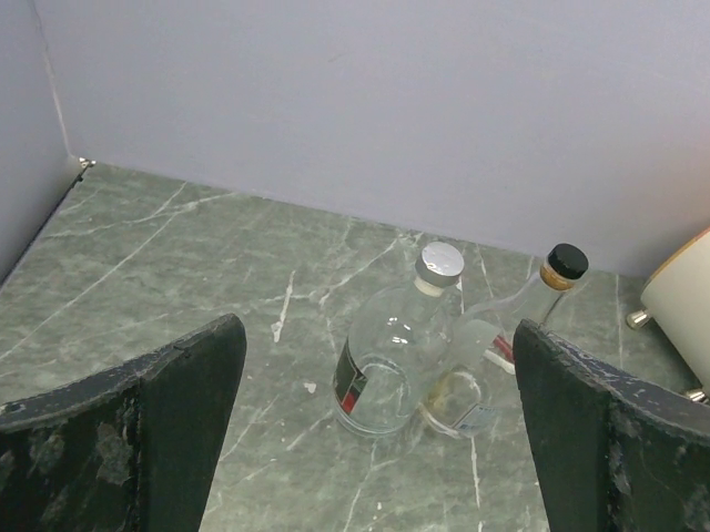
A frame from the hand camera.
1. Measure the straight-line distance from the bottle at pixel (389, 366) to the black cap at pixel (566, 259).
about 6.5 in
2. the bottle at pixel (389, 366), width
about 3.2 in
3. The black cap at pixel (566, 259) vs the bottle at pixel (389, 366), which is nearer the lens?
the black cap
